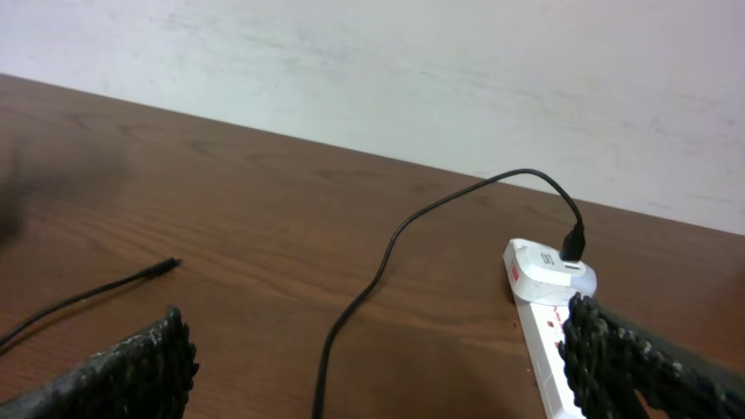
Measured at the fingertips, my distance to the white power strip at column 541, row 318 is 0.276 m.
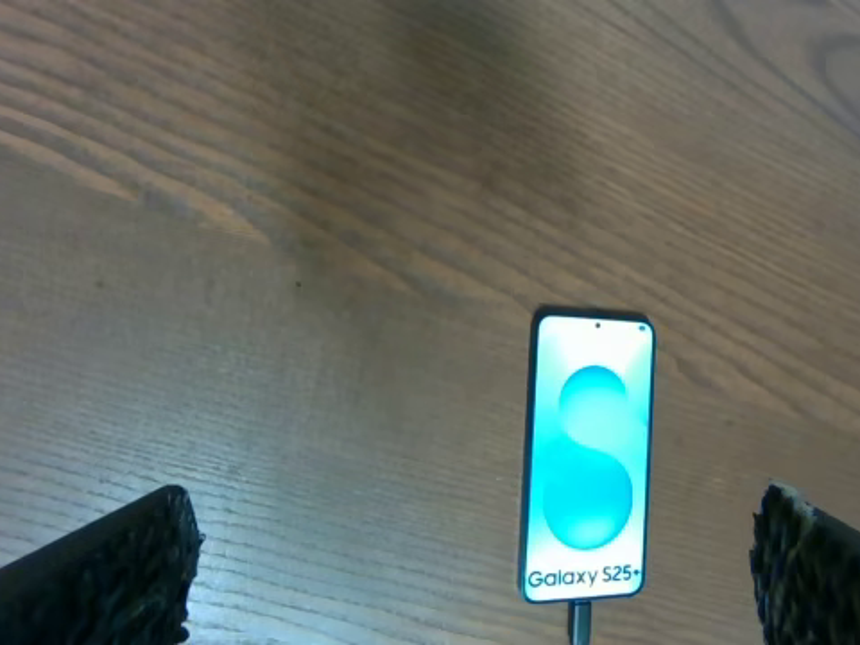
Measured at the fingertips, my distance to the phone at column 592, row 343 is 0.237 m.
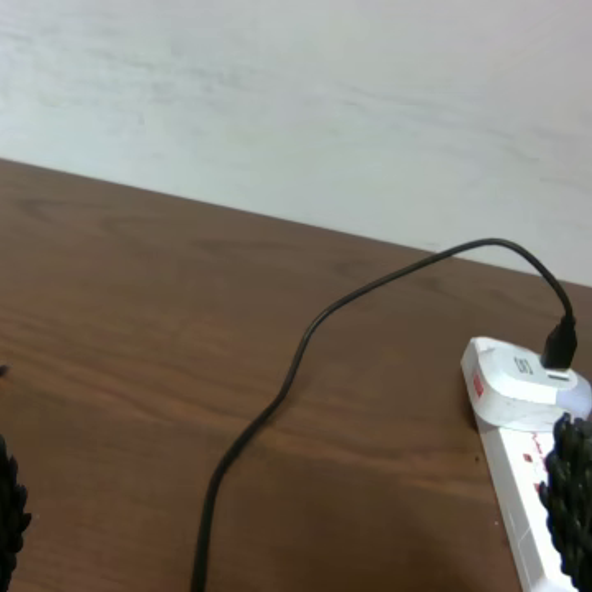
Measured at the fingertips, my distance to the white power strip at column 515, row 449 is 0.276 m.
